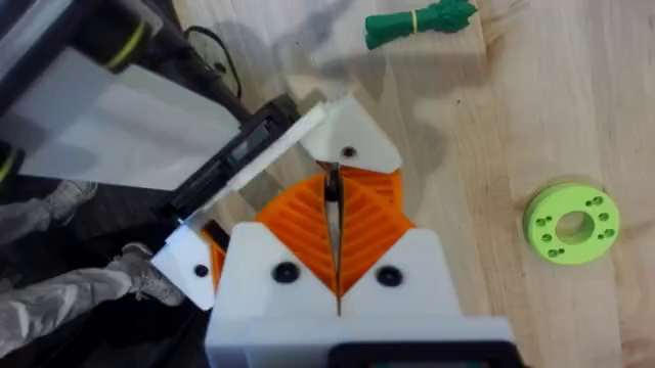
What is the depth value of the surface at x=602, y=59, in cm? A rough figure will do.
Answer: 36 cm
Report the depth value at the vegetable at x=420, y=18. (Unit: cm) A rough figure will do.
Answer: 34 cm
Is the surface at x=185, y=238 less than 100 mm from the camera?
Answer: No
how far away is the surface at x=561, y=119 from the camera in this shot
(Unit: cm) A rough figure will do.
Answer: 38 cm
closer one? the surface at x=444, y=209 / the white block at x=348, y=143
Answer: The white block at x=348, y=143
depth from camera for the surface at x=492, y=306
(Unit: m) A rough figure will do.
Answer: 0.44 m
